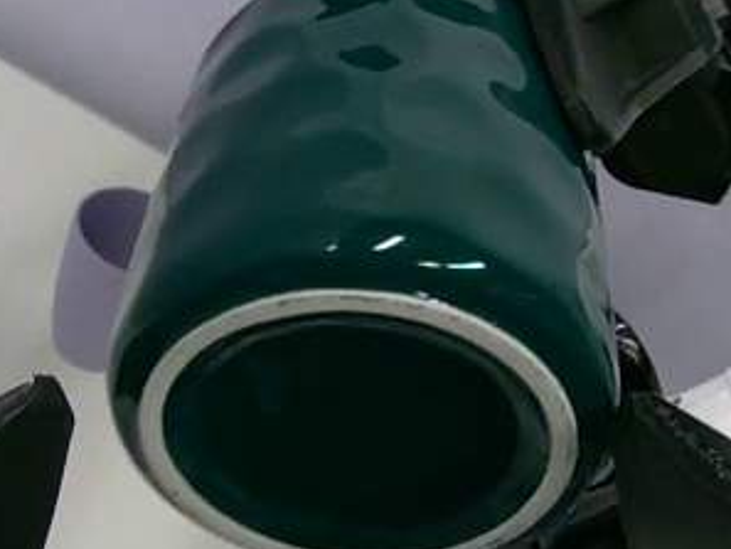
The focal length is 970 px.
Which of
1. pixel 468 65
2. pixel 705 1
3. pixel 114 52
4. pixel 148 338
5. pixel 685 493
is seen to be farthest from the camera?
pixel 114 52

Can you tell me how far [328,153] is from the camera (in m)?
0.141

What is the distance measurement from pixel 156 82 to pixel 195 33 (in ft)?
0.207

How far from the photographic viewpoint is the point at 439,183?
0.450 ft

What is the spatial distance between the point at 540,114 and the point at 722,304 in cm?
72.1

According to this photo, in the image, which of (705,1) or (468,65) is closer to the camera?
(468,65)

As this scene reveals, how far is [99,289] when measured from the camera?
0.566 meters

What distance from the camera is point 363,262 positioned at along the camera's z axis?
5.06 inches

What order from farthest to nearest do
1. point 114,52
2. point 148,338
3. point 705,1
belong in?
point 114,52
point 705,1
point 148,338

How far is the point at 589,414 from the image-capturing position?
142 millimetres

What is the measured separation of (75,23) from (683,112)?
623mm

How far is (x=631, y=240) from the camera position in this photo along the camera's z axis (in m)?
0.813

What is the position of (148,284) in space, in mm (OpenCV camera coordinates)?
(-32, 2, 143)

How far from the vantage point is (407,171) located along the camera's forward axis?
13.8 cm

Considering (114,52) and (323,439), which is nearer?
(323,439)

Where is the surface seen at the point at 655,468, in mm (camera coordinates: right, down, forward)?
(39, 26, 129)

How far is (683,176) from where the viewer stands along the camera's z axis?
34.8 centimetres

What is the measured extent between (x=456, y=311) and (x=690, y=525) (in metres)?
0.040

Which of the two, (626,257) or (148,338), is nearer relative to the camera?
(148,338)

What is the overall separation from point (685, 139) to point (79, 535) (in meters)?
0.396

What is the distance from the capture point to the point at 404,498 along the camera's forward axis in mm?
158

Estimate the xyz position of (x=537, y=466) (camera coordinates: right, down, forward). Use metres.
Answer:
(0.027, 0.030, 0.149)

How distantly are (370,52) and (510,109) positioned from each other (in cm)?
2.5
